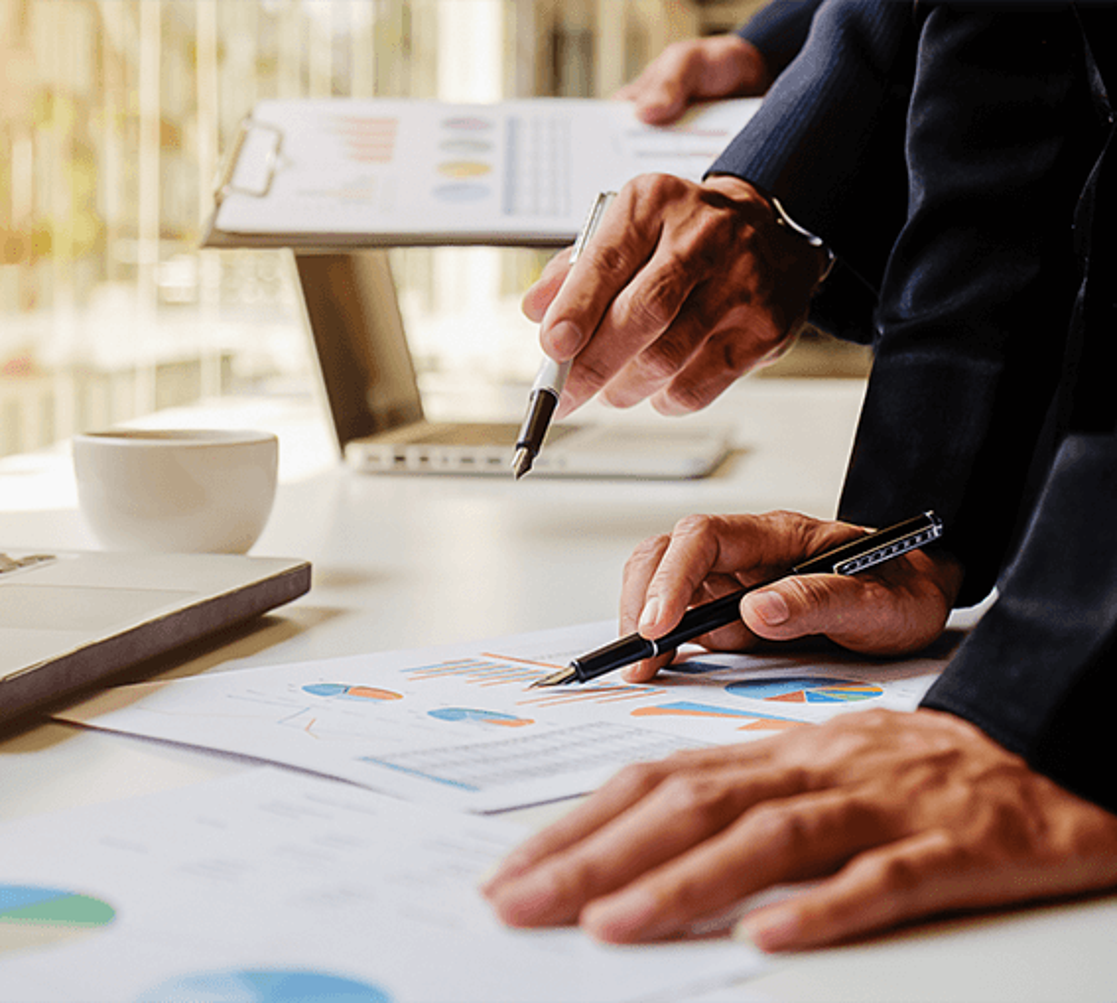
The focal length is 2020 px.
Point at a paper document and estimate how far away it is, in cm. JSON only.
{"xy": [499, 716], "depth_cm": 61.4}
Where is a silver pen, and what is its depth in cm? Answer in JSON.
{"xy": [550, 367], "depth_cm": 74.2}
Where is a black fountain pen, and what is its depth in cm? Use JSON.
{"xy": [729, 603], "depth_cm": 67.0}
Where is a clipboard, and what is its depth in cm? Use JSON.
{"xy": [444, 170], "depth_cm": 115.0}
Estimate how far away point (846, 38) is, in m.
0.867
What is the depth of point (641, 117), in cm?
116.0
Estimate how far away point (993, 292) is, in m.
0.768
